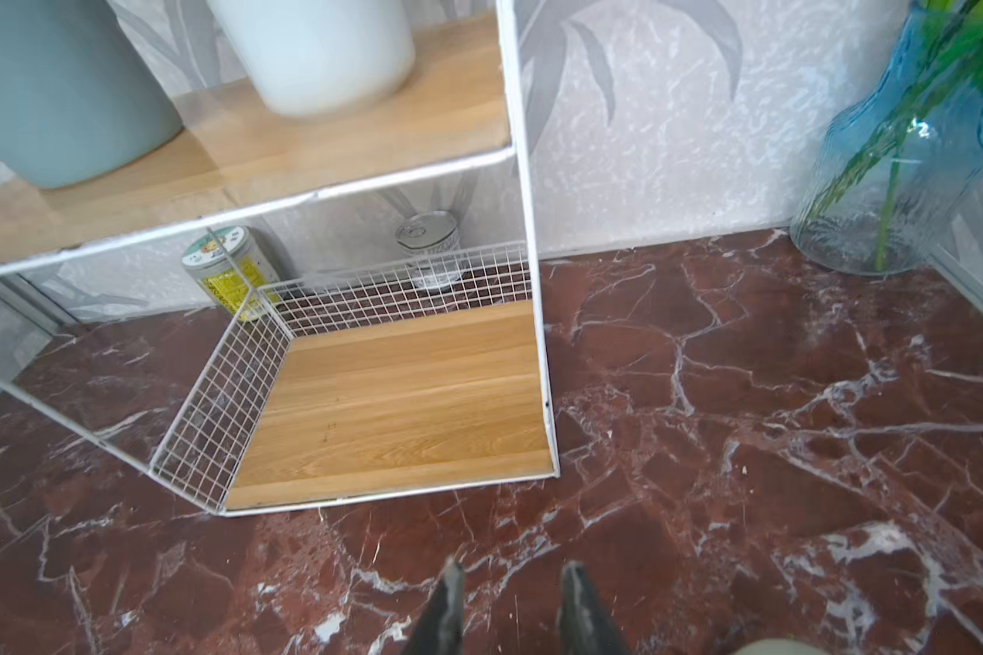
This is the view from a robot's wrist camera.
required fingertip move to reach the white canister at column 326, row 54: left by 77 mm / up by 118 mm / forward by 132 mm
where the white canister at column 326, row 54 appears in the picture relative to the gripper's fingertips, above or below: above
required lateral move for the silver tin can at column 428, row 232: left
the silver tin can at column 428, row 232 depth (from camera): 471 mm
